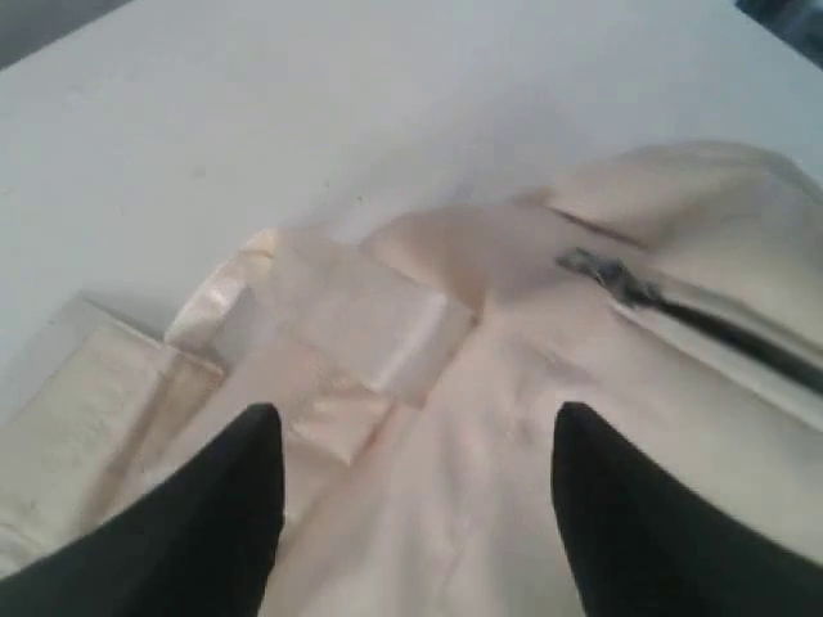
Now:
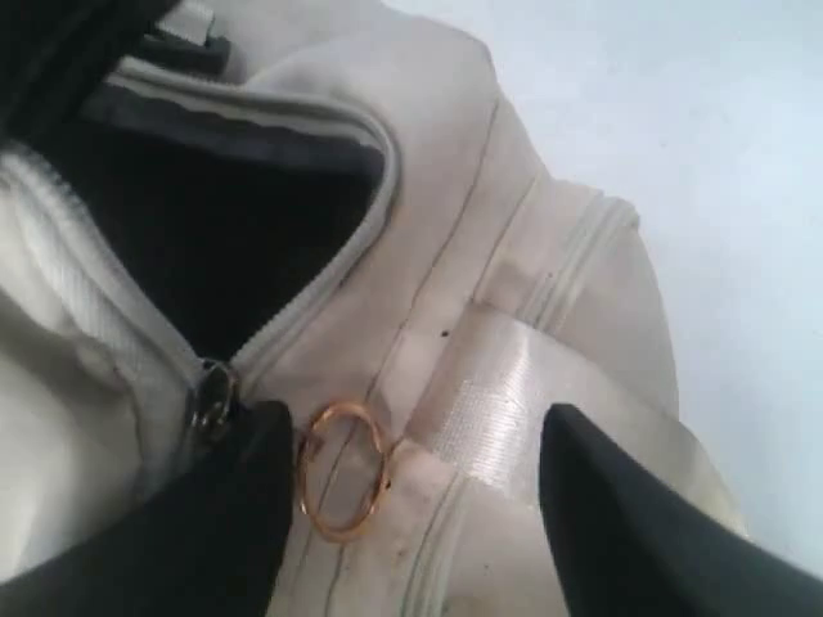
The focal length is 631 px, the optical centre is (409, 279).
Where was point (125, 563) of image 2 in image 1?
on the gripper
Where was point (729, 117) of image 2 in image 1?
out of view
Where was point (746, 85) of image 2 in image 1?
out of view
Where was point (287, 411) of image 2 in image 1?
on the gripper
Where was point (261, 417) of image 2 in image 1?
on the gripper
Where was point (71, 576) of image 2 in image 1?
on the gripper
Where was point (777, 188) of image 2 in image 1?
out of view
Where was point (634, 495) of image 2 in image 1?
on the gripper
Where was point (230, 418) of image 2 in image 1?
on the gripper
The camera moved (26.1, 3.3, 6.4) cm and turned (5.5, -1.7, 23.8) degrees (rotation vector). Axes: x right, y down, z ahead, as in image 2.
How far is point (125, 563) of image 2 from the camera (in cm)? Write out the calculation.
Same point in image 1: it moves with the camera, so can't triangulate
Estimated depth ≈ 6.8 cm
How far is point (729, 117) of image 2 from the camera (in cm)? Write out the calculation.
Same point in image 1: out of view, so can't triangulate
Estimated depth ≈ 36.0 cm
